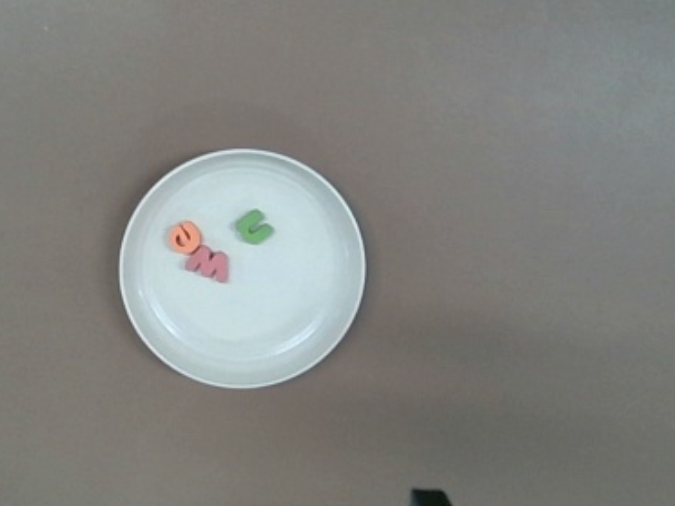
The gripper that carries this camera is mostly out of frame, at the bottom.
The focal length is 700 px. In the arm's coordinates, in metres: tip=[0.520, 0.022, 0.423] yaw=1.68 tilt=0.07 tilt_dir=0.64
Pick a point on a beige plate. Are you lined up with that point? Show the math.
Beige plate: pixel (269, 330)
Spot straight below the gripper: (218, 232)
Offset right in the image ≈ 0.042 m
Offset up in the image ≈ -0.086 m
Image right, in the arm's axes = (cos(yaw), sin(yaw)) = (cos(1.68), sin(1.68)) = (-0.109, 0.994)
Image up, in the arm's axes = (-sin(yaw), cos(yaw)) = (-0.994, -0.109)
Move = offset right × image right + offset up × image up = 0.042 × (-0.109, 0.994) + (-0.086) × (-0.994, -0.109) = (0.081, 0.051) m
Goal = tip + move = (0.520, 0.022) + (0.081, 0.051) = (0.601, 0.073) m
Length of the move = √(0.081² + 0.051²) = 0.096 m
Lined up (within 0.02 m)? 0.096 ≥ 0.02, so no
